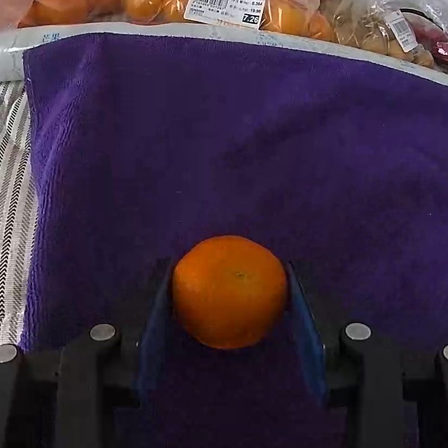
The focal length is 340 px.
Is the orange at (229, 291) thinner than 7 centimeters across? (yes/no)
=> Yes
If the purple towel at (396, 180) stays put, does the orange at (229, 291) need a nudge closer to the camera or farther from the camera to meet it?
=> farther
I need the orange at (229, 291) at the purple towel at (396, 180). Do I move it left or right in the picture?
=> right
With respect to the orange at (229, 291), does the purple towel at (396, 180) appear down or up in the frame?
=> up
